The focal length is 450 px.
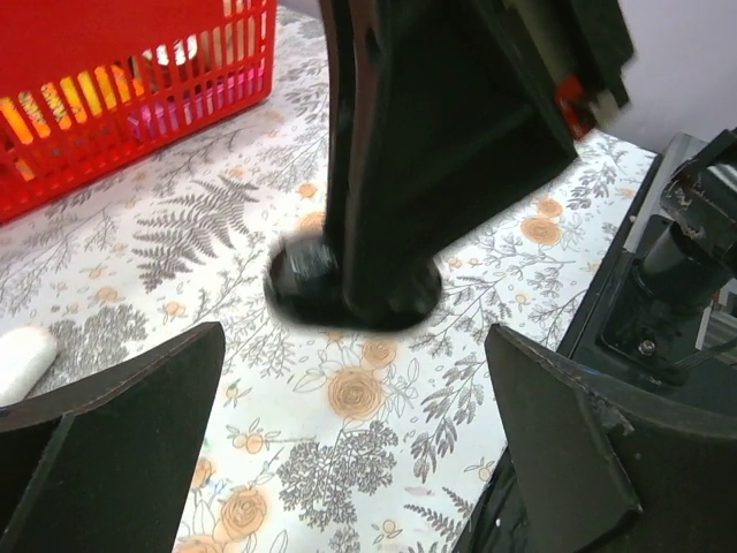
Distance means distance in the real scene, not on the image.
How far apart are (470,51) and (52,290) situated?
387mm

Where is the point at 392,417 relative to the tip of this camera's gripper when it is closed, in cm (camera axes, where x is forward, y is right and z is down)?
(17.2, 2.5, 7.9)

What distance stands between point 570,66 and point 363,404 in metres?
0.26

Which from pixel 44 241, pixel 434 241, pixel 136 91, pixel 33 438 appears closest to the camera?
pixel 33 438

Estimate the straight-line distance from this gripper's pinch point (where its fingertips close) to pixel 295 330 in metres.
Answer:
0.22

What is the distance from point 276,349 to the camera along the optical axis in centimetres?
34.9

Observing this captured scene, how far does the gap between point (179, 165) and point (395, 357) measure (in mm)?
313

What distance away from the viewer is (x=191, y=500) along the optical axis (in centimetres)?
27.8

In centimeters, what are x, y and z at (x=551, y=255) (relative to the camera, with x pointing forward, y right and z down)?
(43.4, 18.5, -2.5)

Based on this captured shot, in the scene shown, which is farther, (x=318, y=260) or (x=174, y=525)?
(x=318, y=260)

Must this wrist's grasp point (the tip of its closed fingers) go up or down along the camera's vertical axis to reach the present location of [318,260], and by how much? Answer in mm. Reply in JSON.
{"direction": "up", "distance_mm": 24}

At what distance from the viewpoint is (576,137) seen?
0.400 ft

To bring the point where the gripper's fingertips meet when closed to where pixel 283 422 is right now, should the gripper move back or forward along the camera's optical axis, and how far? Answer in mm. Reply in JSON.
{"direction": "forward", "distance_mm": 165}

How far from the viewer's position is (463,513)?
0.935 ft

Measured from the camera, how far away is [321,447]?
1.000ft

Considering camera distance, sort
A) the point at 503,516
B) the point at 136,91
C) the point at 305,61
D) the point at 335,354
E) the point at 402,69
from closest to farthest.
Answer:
the point at 402,69 → the point at 503,516 → the point at 335,354 → the point at 136,91 → the point at 305,61

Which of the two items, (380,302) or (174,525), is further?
(380,302)

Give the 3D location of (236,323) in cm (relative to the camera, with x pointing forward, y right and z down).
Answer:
(36.1, -9.8, 3.4)

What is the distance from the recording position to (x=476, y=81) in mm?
114

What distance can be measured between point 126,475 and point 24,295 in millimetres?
357

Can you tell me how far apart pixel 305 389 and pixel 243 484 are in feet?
0.25

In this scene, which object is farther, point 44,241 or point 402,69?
point 44,241

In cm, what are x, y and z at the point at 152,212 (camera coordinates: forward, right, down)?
(43.3, -19.9, -6.6)

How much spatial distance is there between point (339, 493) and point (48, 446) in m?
0.25

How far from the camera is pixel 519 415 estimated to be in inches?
4.76

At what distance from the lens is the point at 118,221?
1.385 ft

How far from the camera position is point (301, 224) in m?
0.44
